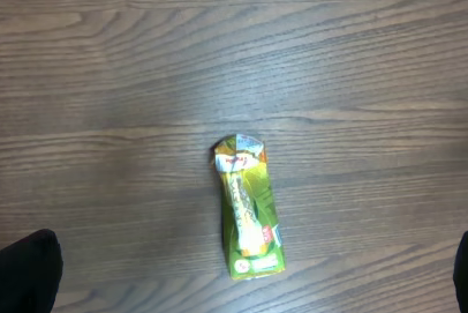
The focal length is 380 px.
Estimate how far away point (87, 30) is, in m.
0.39
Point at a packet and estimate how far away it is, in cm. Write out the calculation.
Position in the image: (251, 238)
Opposite edges: (233, 135), (258, 276)
Apparent size = sqrt((258 - 233)**2 + (276 - 135)**2) = 143 px
Physical size ~ 14.0 cm
Distance = focal length * physical size / apparent size = 380 * 14.0 / 143 = 37.2 cm
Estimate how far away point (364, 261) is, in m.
0.42
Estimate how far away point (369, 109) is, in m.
0.43
